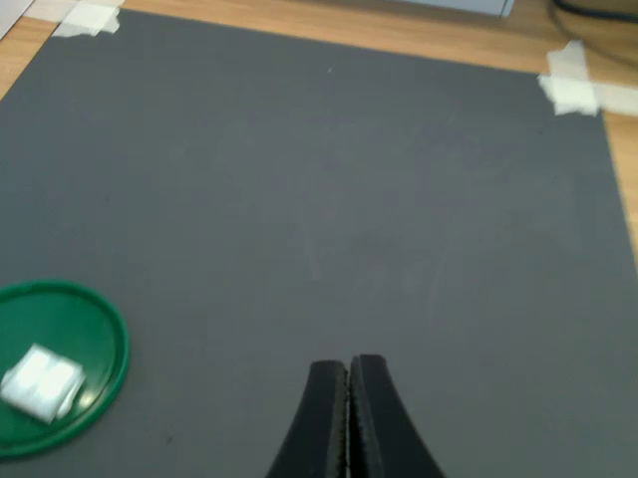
Question: How far does point 268,405 lie from the point of view of this shot? Roughly is fine.
Answer: 282 millimeters

Question: Any idea how far point 347,36 is from point 490,175? Roughly is fine.
Answer: 161 millimeters

Question: How far is point 401,142 from where the picture was taken? Roughly is fine.
Answer: 396 millimeters

